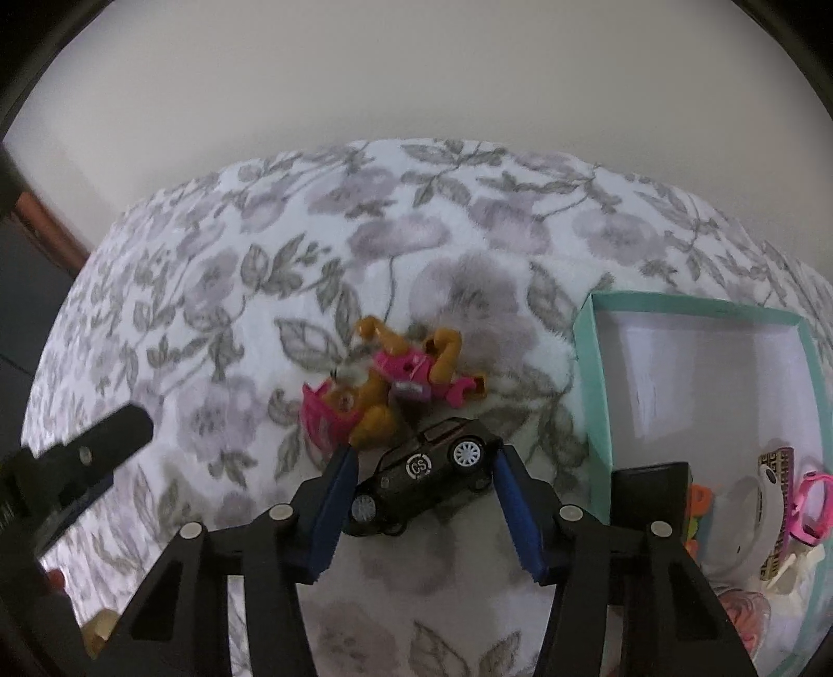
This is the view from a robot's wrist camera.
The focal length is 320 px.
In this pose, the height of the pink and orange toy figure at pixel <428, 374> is 0.026 m.
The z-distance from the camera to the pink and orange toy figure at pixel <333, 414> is 0.121 m.
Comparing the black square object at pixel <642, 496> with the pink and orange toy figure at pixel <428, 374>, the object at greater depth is the pink and orange toy figure.
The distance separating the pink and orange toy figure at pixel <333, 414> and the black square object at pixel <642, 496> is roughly 0.118 m.
